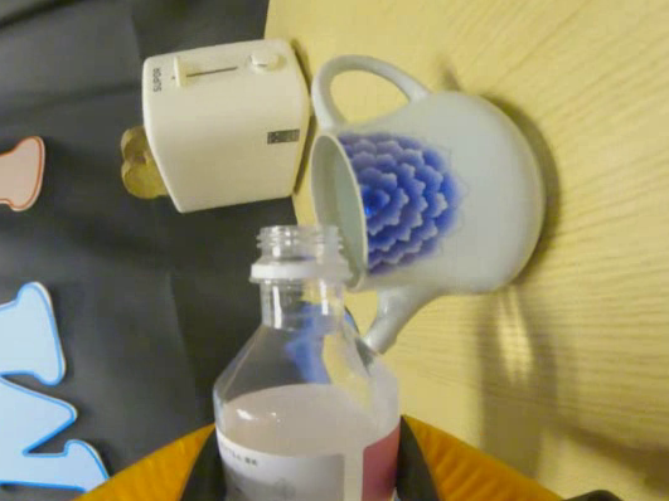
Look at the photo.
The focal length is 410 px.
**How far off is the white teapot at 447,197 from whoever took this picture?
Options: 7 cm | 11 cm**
11 cm

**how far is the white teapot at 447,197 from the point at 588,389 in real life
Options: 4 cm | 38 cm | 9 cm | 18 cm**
9 cm

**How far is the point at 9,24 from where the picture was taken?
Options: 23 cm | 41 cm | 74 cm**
41 cm

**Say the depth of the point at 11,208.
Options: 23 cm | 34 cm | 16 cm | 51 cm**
51 cm

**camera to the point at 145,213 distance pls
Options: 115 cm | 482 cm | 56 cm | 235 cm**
56 cm

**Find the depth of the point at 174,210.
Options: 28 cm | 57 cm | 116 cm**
57 cm

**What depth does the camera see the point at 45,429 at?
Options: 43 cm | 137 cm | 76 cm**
43 cm

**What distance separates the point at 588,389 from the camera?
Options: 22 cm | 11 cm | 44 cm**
11 cm

